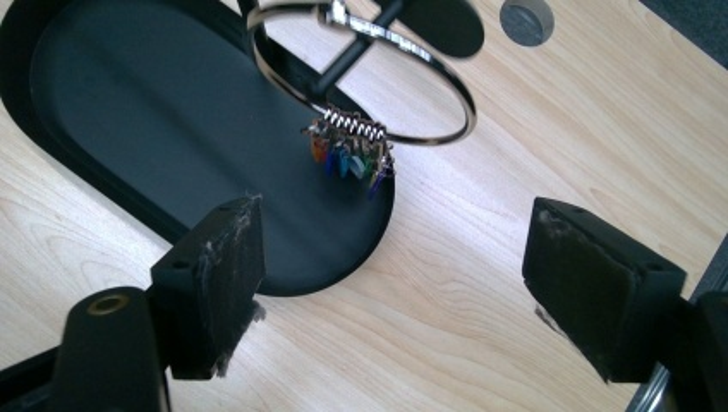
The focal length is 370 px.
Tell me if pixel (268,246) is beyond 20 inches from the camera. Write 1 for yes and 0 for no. 0
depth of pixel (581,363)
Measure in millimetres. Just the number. 297
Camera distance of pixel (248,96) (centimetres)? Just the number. 28.6
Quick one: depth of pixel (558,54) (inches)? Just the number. 12.7
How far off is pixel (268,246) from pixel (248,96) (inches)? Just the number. 4.6
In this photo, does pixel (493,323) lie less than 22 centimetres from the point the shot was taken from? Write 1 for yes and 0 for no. 0
